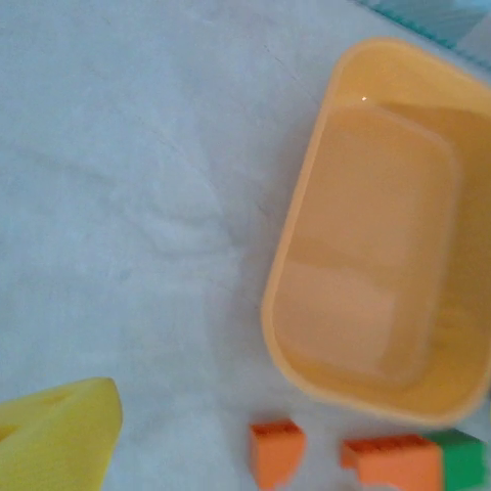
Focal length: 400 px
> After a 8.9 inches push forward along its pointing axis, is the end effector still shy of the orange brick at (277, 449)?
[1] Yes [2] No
[2]
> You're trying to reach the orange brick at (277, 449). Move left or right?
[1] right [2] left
[2]
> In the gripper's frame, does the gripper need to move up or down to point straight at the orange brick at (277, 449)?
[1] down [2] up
[1]
